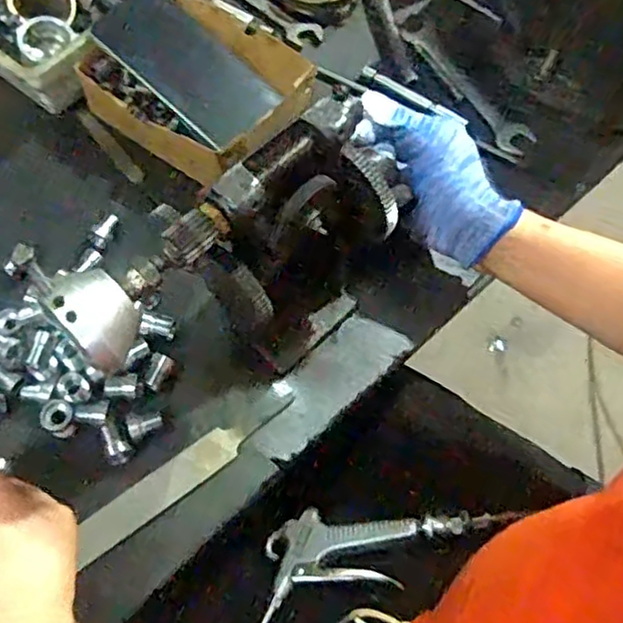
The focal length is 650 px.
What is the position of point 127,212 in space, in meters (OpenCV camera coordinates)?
(-0.148, -0.080, 0.507)

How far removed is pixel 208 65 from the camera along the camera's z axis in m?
0.54

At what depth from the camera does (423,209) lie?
17.81 inches

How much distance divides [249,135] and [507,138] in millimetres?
228

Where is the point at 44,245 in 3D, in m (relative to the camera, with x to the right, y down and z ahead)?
(-0.210, -0.052, 0.489)

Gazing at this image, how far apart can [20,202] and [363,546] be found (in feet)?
1.29

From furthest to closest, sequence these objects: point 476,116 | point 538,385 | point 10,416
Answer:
point 538,385
point 476,116
point 10,416

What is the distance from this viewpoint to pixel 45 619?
313 mm

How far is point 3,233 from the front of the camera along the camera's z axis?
484mm

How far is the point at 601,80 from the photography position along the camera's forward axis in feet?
1.83

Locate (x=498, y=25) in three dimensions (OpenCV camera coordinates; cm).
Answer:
(16.4, -25.3, 58.5)

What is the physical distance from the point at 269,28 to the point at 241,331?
0.32 metres

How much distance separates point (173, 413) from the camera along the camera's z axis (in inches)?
16.96

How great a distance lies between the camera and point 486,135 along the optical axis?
575 millimetres

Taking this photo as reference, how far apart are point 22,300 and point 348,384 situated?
0.24m

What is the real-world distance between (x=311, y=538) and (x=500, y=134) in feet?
1.25

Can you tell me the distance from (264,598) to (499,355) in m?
0.76

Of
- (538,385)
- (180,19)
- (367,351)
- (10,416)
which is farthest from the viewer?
(538,385)

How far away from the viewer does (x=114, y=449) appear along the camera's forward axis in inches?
16.19

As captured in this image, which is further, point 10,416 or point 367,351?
point 367,351

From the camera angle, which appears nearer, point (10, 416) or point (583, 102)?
point (10, 416)

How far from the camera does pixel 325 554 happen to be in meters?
0.53

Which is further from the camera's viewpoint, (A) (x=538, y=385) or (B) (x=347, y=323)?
(A) (x=538, y=385)
